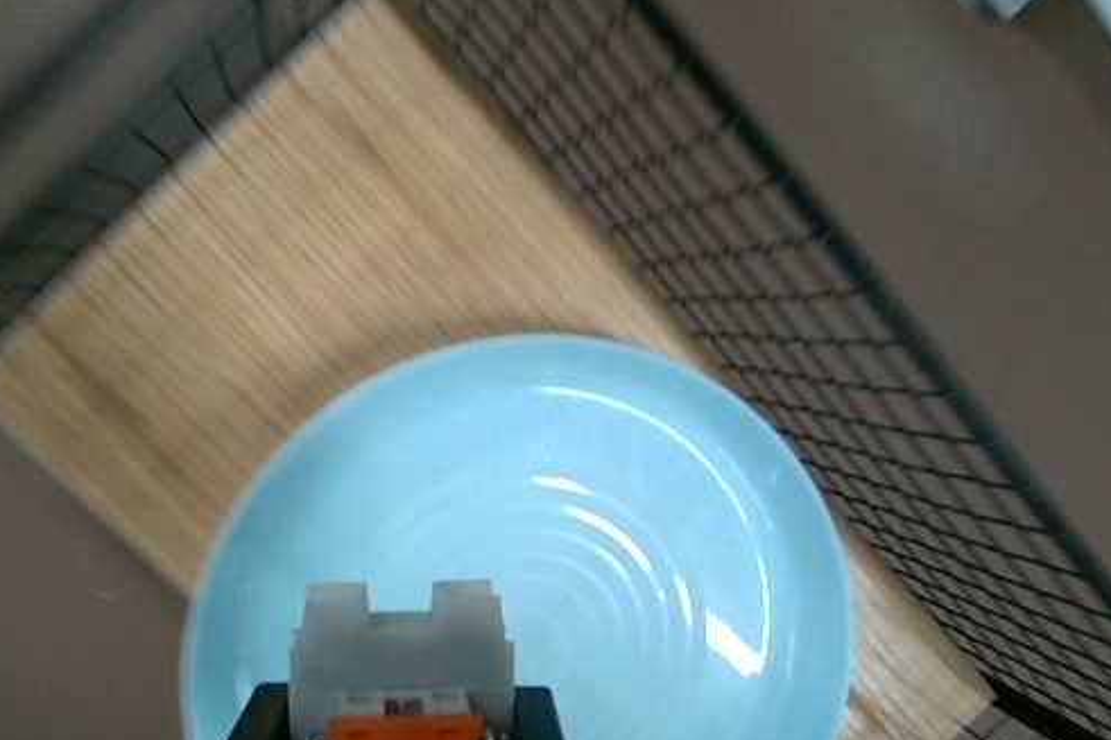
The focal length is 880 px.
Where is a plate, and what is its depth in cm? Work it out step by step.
Location: (643, 521)
Edge pixels: (225, 528), (850, 615)
Size in the image = sqrt((850 - 225)^2 + (615 - 528)^2) = 631 px
Real size: about 17.5 cm
Depth = focal length * real size / size in the image = 880 * 17.5 / 631 = 24.4 cm
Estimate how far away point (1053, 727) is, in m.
0.260
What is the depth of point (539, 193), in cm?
24.0
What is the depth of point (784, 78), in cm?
40.0
